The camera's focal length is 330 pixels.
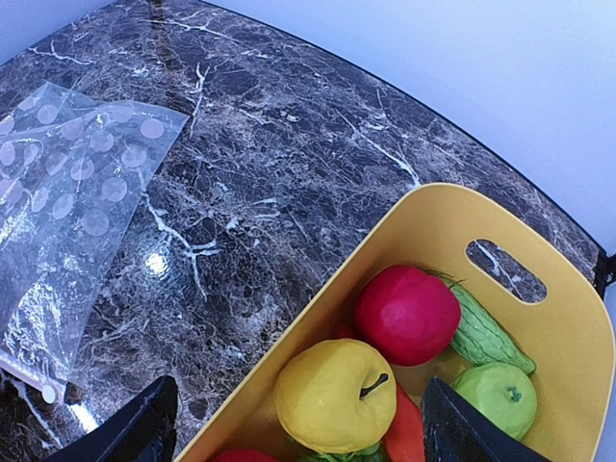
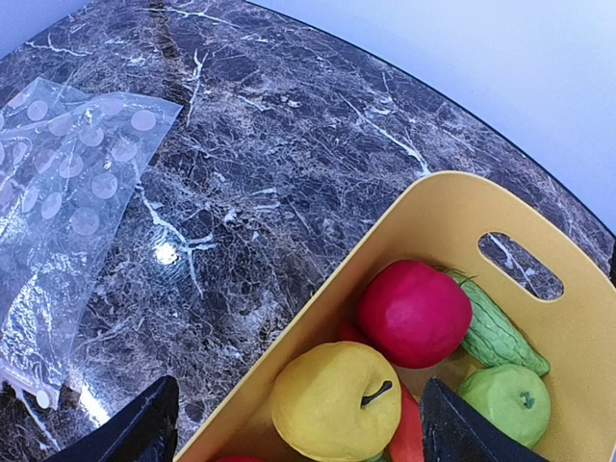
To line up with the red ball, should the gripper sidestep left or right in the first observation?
right

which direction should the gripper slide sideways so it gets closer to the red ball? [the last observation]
right

